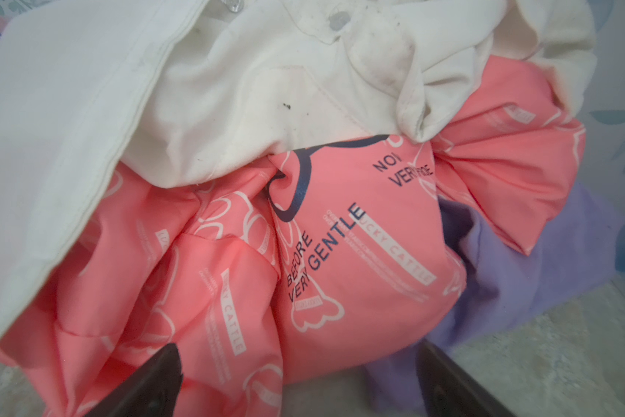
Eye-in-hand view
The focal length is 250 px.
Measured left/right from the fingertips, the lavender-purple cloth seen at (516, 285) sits 125 mm to the right.
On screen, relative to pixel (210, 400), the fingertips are higher.
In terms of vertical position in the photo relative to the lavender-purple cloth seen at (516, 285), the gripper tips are further down.
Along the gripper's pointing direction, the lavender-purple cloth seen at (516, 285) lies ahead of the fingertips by 47 mm.
